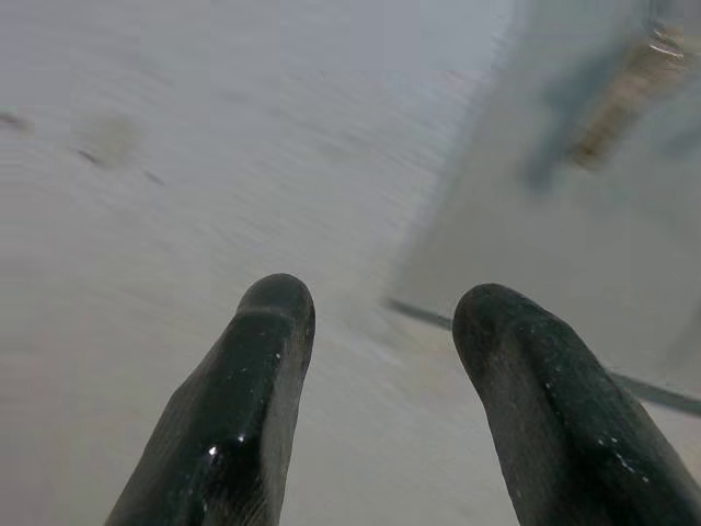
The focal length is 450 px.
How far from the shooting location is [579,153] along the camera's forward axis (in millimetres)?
181

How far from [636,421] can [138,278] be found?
20.8 cm

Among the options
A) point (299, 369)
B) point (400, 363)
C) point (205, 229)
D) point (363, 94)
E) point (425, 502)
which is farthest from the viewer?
point (425, 502)

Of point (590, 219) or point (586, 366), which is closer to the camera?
point (586, 366)

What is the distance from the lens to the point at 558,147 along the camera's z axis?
18.1 cm

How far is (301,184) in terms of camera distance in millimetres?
193

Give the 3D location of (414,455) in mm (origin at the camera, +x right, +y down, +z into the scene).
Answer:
(35, 112, 259)

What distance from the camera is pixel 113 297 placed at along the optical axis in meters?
0.216

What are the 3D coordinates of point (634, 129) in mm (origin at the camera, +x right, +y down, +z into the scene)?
(112, -53, 176)

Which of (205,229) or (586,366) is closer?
(586,366)

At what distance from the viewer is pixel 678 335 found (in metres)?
0.221

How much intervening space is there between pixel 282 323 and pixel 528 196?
0.150 meters

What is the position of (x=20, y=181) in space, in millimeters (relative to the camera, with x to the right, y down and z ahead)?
(-145, -36, 192)

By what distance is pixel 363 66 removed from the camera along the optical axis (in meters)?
0.172

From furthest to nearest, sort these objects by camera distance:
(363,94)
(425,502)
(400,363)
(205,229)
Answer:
(425,502) → (400,363) → (205,229) → (363,94)

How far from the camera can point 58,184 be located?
7.58 inches

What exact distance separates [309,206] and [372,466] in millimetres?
162

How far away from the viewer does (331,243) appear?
0.670 feet

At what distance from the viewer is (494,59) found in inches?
6.65

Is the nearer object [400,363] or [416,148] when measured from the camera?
[416,148]

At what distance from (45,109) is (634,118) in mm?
237

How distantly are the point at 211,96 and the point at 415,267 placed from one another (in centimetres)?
11.4
